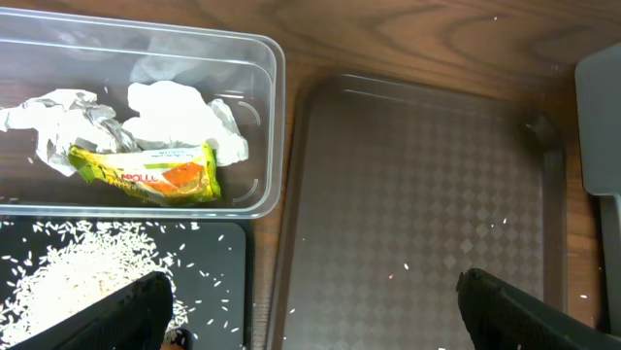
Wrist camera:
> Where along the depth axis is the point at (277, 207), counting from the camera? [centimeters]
I'd say 30.8 cm.
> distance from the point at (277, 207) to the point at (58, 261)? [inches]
Looks like 7.7 in.
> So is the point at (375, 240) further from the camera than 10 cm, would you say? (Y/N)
Y
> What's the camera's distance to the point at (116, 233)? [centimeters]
28.2 cm or so.
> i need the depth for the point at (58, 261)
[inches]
10.7 in.
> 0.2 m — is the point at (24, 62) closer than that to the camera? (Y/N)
N
